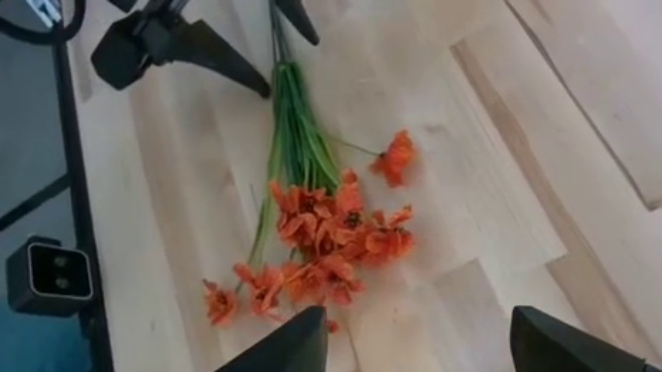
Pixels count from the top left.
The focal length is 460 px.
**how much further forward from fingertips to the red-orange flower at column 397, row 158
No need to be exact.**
About 19cm

